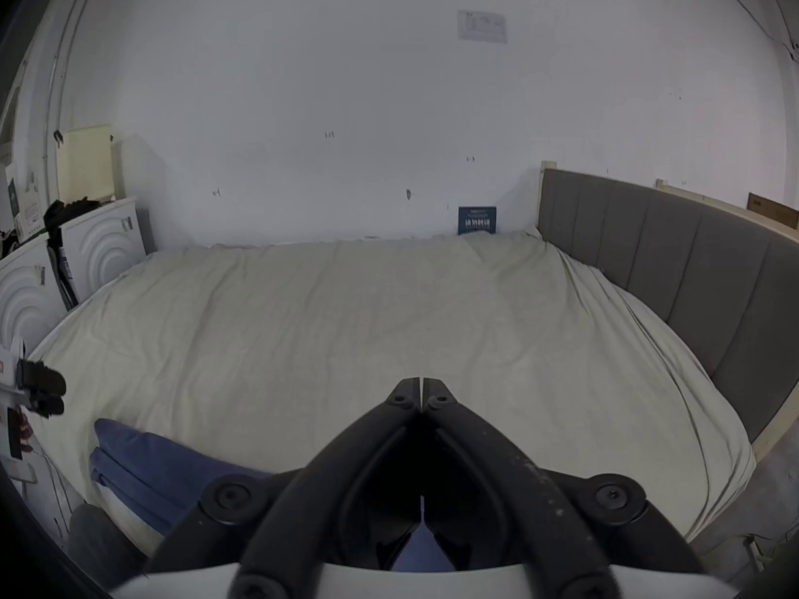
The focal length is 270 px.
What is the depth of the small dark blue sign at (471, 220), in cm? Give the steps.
Actual span: about 17.4 cm
Endpoints: (458, 220), (495, 220)
Span in the image = 495 - 458 = 37 px
Depth = focal length * actual span / span in the image = 270 * 17.4 / 37 = 127.0 cm
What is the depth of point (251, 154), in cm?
103.4
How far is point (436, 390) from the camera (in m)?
0.096
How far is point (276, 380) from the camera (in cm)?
39.6
